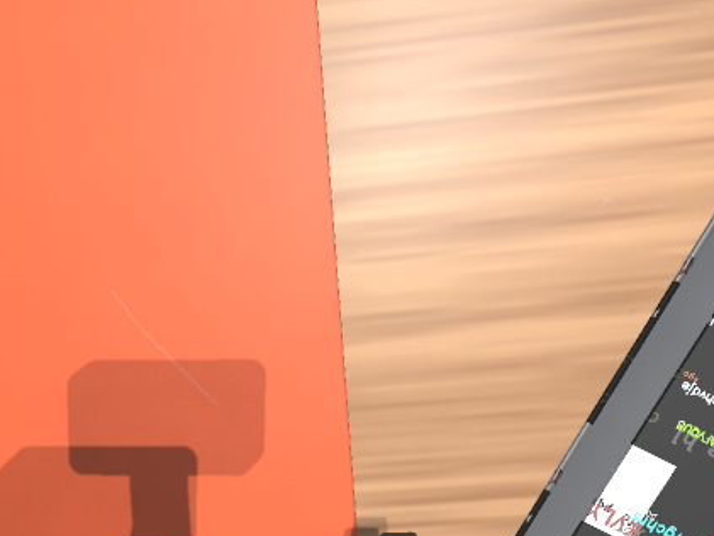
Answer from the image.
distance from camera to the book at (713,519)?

13.3 cm

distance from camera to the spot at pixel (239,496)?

13.6 cm

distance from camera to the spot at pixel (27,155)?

12.9 cm

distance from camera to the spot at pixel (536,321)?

14.7 cm

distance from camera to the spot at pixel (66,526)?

12.9 cm

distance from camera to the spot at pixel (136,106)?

13.3 cm

